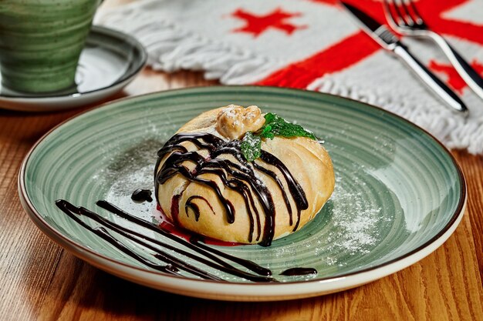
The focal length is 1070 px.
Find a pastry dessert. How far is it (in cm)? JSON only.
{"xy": [242, 175], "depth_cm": 54.7}
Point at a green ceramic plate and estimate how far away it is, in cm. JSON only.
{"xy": [337, 243], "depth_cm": 54.4}
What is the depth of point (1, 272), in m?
0.537
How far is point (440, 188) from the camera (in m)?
0.573
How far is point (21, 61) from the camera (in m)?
0.717
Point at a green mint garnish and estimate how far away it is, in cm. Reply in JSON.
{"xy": [270, 133], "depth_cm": 56.1}
